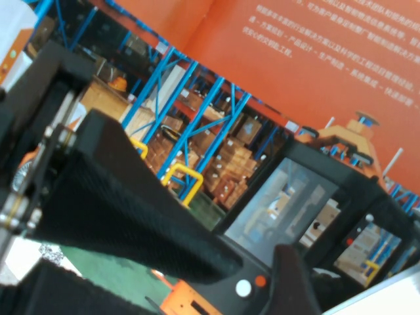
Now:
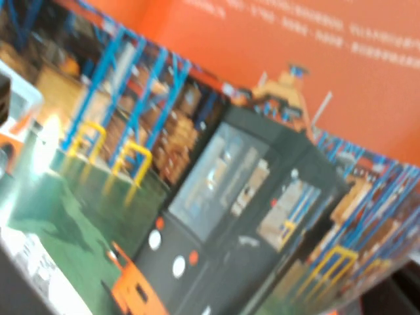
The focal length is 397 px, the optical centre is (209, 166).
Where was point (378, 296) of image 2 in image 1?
on the gripper
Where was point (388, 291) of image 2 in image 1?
on the gripper
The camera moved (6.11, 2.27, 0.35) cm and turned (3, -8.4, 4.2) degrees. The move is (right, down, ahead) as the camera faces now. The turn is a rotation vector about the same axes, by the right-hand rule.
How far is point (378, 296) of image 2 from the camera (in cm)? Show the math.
Match in image 1: it moves with the camera, so can't triangulate
Depth by eye ≈ 8.8 cm
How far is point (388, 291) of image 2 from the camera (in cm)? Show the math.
Match in image 1: it moves with the camera, so can't triangulate
Depth by eye ≈ 8.9 cm
